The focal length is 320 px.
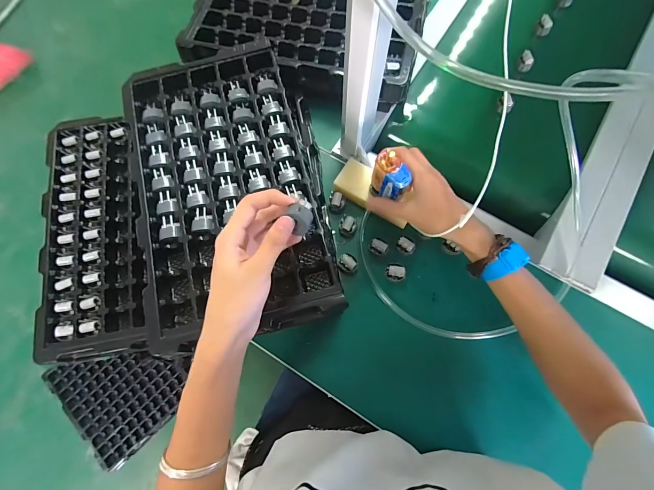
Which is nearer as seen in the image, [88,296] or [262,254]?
[262,254]

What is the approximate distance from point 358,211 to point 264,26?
33.1 centimetres

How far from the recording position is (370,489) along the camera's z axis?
0.903ft

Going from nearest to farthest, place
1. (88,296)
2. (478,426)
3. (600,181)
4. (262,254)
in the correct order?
(262,254)
(478,426)
(88,296)
(600,181)

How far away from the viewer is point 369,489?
27.6 cm

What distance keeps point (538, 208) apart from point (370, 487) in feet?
1.627

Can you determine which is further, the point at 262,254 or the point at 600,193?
the point at 600,193

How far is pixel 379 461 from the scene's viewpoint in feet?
1.058

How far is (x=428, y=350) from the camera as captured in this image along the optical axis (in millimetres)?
414

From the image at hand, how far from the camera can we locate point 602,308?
1.431ft

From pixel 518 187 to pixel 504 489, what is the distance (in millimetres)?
453

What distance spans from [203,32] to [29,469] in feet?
5.188

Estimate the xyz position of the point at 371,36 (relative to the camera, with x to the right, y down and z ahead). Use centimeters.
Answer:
(4.3, -19.9, 30.5)

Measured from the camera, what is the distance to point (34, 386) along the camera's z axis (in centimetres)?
119.8

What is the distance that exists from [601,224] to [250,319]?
19.82 inches

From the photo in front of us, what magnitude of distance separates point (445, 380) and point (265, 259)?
0.286 meters

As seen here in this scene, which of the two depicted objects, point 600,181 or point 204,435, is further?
point 600,181

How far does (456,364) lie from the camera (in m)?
0.404

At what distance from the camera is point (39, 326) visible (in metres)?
0.414

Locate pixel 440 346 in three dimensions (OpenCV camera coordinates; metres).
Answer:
(0.145, 0.130, 0.410)

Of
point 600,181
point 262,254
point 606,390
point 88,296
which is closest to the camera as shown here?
point 262,254

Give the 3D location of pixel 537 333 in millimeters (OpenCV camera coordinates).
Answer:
(229, 96, 348)

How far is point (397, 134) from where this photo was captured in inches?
26.44
